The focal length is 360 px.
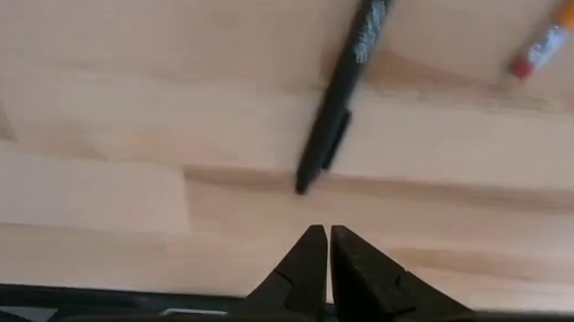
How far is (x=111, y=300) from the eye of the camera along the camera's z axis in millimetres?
200

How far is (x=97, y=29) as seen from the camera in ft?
0.414

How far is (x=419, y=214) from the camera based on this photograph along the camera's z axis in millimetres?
169

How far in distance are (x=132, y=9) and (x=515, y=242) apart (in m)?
0.200

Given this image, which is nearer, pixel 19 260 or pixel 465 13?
pixel 465 13

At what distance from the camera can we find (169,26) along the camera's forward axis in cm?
12.5

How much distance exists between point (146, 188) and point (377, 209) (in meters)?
0.106

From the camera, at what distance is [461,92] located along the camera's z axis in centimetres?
13.6

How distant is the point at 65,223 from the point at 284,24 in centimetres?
14.2

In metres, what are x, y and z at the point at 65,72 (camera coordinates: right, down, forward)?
(-0.081, -0.032, 0.135)

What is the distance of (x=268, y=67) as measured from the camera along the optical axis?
0.132 metres

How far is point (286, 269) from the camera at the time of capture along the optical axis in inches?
2.90

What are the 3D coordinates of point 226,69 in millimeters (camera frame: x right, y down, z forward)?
(-22, -33, 133)

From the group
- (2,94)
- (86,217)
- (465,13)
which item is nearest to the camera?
(465,13)

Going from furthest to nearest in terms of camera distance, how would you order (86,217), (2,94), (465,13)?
1. (86,217)
2. (2,94)
3. (465,13)

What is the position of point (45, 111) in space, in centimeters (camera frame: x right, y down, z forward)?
(-9.5, -1.9, 14.4)

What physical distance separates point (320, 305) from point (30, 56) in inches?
5.35

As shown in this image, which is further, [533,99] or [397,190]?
[397,190]

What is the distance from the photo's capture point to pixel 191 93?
0.454 ft

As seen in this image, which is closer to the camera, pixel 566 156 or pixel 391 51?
pixel 391 51

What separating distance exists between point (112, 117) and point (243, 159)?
54 millimetres

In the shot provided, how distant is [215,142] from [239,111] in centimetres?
1.8

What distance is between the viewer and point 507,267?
18.9 cm
